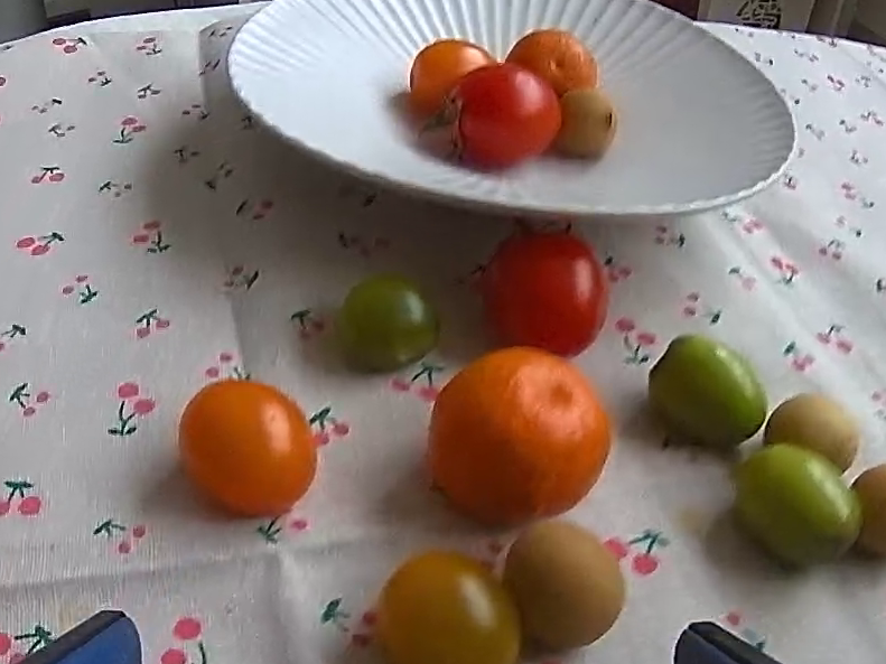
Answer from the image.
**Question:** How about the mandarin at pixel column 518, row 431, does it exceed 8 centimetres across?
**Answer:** No.

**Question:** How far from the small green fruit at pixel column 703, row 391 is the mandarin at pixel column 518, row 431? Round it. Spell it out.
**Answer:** Six centimetres.

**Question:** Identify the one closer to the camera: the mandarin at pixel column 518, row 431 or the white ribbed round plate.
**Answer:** The mandarin.

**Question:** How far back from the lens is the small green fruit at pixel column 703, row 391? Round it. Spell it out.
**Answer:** Twenty-one centimetres.

